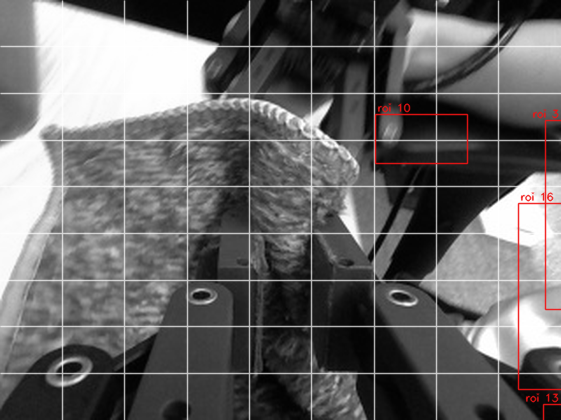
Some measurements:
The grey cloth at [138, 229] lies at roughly 4 inches from the camera.
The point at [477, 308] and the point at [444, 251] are 33 inches apart.
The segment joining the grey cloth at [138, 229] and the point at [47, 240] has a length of 1 inch.
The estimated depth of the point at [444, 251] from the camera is 20 inches.
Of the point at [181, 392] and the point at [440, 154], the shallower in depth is the point at [181, 392].
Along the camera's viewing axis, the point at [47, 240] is 4 inches out.
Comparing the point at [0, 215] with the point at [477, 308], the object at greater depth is the point at [477, 308].
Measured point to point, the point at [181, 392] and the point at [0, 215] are 9 inches apart.
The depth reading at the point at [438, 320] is 3 inches.
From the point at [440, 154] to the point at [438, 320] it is 11 inches.
